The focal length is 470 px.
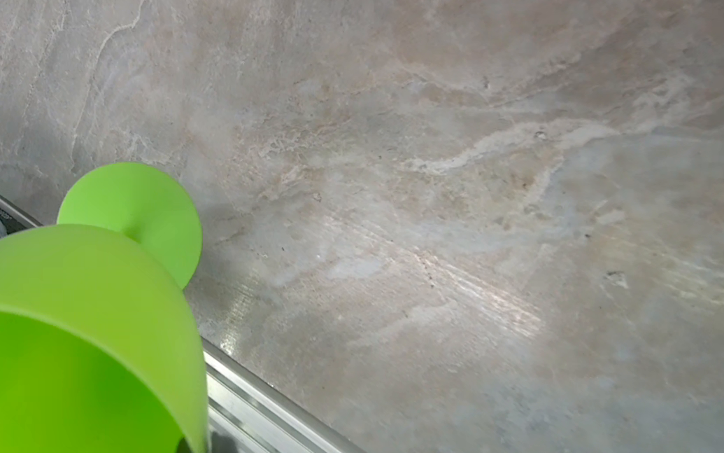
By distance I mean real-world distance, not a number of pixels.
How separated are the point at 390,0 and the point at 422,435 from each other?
256 millimetres

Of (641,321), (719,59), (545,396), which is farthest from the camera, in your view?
(545,396)

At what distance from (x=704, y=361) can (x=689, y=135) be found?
100 millimetres

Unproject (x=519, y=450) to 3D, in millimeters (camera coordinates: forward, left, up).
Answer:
(328, -83, -121)

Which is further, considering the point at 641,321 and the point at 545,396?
the point at 545,396

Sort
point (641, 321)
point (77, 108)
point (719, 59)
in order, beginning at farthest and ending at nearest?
point (77, 108)
point (641, 321)
point (719, 59)

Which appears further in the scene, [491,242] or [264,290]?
[264,290]

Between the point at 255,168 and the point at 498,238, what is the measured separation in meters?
0.149

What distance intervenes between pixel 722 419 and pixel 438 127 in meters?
0.180

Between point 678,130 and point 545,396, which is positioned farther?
point 545,396

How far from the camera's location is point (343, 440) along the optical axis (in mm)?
368

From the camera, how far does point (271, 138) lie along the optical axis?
0.307 m

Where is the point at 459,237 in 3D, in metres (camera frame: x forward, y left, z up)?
(0.296, -0.048, -0.005)

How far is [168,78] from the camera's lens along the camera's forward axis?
0.312 meters

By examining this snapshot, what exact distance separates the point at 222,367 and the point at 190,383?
12.46 inches

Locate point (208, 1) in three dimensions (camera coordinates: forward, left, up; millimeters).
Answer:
(287, 99, 139)

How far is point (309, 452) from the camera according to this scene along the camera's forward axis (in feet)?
1.245

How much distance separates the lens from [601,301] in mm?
289

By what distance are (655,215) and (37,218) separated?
18.16 inches

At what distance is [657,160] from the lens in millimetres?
263

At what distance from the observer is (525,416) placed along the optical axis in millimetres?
321

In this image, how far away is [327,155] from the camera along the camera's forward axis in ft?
0.987

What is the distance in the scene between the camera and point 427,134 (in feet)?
0.926
